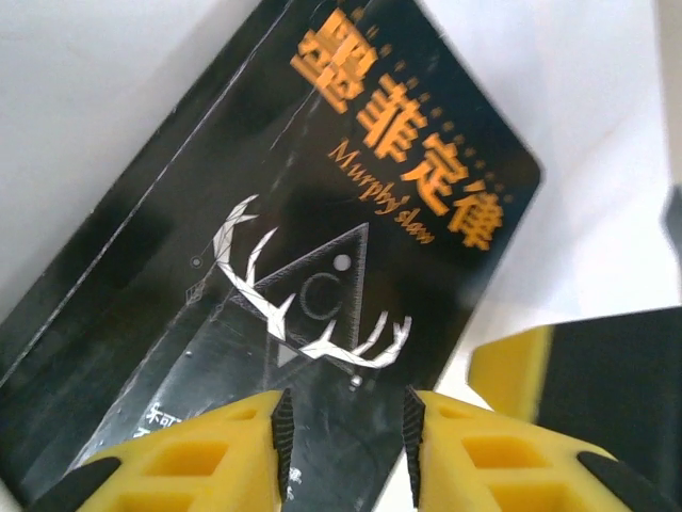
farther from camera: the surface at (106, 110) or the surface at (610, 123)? surface at (610, 123)
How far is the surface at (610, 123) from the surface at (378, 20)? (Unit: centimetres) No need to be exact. 20
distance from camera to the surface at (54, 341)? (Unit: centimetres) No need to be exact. 11
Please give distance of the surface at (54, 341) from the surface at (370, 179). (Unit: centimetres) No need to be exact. 11
